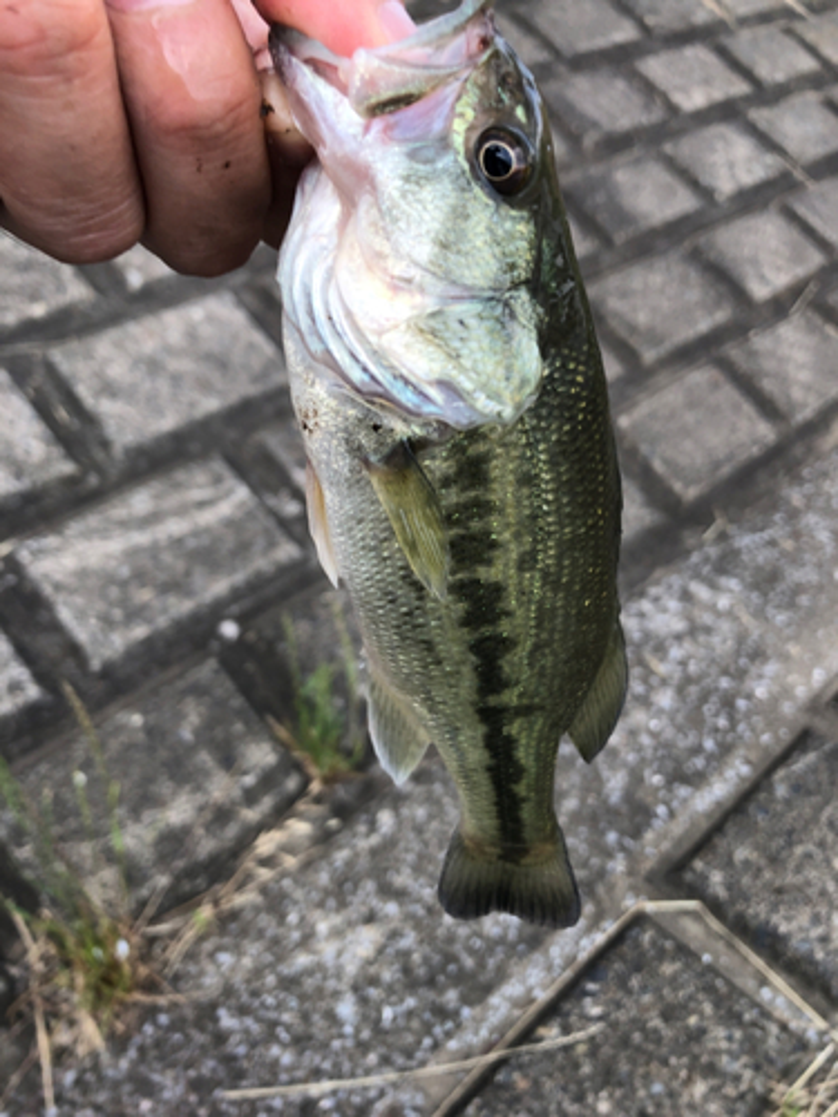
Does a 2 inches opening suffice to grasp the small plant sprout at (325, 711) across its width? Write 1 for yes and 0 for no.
0
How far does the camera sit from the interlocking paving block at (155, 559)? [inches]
approx. 42.2 inches
